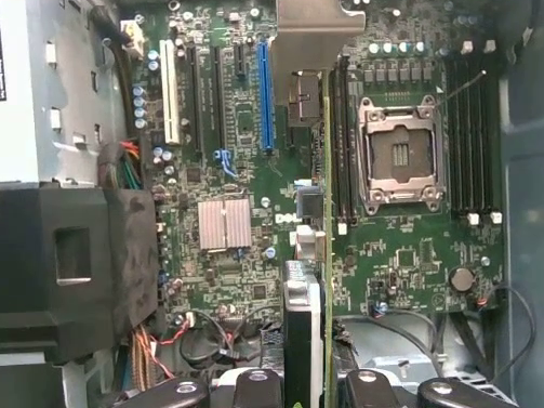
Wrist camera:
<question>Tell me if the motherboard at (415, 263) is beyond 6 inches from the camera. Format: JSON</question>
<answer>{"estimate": true}</answer>
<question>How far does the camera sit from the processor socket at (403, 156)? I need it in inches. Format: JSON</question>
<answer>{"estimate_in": 14.7}</answer>
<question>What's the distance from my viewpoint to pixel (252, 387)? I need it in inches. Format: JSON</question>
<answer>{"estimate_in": 3.9}</answer>
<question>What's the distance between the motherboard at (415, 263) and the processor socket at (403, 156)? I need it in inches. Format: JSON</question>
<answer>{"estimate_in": 3.8}</answer>
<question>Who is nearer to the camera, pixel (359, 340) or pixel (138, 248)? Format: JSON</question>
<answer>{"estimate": "pixel (138, 248)"}</answer>
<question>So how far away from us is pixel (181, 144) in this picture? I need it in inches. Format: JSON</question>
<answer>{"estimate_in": 14.7}</answer>
